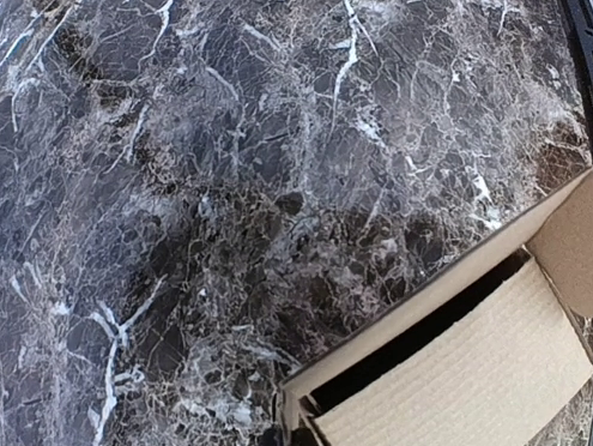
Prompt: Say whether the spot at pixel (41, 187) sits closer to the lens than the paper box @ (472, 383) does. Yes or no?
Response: no

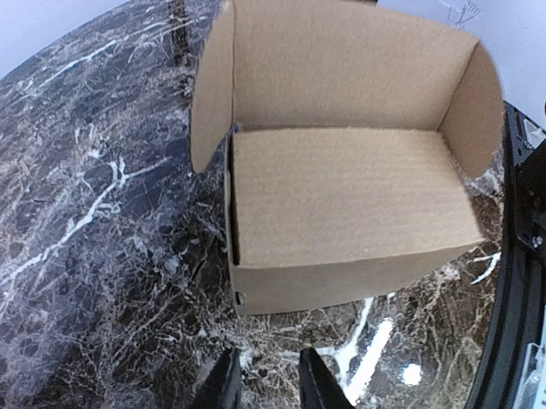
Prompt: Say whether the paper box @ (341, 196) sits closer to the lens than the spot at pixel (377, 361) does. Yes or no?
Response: yes

